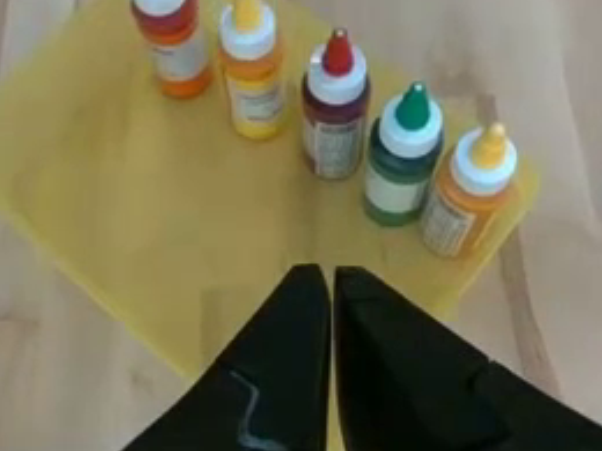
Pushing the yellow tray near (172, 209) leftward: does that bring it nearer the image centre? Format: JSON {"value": "no"}
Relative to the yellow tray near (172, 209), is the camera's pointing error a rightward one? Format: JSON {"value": "yes"}
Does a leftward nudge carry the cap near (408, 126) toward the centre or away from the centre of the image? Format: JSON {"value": "toward the centre"}
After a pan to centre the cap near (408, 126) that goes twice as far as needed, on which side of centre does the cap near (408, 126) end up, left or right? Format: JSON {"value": "left"}
